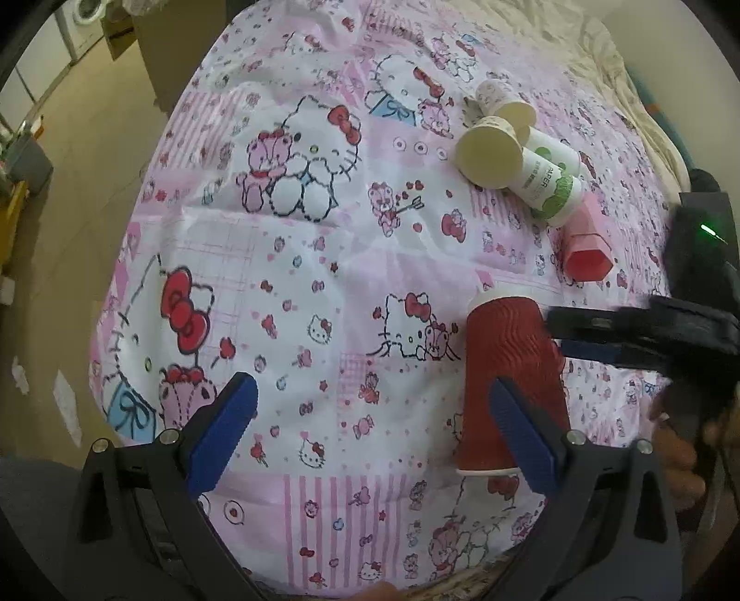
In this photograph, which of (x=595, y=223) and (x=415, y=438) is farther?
(x=595, y=223)

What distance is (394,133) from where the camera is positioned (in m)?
0.256

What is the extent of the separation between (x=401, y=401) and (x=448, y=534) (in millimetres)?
139

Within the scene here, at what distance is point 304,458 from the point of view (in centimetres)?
15.5

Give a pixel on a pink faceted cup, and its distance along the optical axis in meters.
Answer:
(590, 250), 0.248 meters

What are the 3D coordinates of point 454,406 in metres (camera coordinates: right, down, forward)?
(0.064, 0.085, 0.203)

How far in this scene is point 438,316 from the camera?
22.5cm

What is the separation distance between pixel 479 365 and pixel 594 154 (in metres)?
0.535

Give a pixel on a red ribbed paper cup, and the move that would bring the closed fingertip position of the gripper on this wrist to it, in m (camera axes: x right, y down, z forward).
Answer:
[510, 343], offset (0.091, -0.004, 0.039)

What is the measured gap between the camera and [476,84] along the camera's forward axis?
32.5 cm

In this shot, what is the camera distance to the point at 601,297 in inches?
12.12

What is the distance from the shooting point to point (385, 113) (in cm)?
25.8

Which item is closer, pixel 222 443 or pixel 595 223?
pixel 222 443

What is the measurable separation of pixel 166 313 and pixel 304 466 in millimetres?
134

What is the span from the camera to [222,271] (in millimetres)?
176

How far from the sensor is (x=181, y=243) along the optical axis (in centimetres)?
17.2

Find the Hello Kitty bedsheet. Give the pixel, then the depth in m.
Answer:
(301, 259), 0.195 m

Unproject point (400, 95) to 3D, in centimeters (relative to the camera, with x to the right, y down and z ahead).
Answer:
(3.3, -23.1, 26.8)

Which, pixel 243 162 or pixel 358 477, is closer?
pixel 358 477

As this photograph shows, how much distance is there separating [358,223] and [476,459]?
0.621 ft
